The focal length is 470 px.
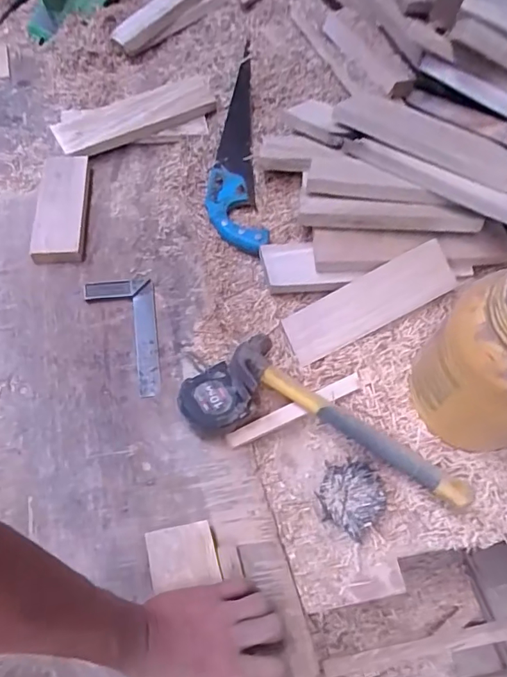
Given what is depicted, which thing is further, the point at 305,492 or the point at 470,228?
the point at 470,228

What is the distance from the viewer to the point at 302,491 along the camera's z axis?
57.7 cm

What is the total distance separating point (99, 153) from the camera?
2.675 feet

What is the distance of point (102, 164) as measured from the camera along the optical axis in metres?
0.81

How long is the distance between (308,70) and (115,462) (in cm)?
74.9

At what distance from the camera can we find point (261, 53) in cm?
94.5

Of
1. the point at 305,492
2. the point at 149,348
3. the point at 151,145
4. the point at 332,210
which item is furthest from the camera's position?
the point at 151,145

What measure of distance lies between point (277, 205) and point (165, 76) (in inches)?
15.64

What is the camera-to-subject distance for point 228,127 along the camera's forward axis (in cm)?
87.6

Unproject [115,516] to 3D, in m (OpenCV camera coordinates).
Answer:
(-0.162, 0.209, 0.516)

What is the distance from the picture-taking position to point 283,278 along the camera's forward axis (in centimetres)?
70.0

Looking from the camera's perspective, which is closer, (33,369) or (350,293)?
(33,369)

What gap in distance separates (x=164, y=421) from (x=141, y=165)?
18.55 inches

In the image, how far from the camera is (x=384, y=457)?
57.6 cm

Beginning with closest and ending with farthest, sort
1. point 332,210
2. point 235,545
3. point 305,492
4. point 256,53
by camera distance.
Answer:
point 235,545
point 305,492
point 332,210
point 256,53

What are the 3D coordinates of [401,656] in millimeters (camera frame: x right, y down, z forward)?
(168, 361, 509)

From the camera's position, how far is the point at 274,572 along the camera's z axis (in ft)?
1.66

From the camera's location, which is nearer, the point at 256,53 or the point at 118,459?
the point at 118,459

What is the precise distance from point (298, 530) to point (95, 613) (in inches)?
10.91

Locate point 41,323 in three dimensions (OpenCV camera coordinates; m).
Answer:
(-0.299, -0.020, 0.642)

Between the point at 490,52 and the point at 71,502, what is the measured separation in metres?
0.80

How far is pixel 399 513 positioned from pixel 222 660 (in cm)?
28.2

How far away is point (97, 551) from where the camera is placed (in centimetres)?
49.3
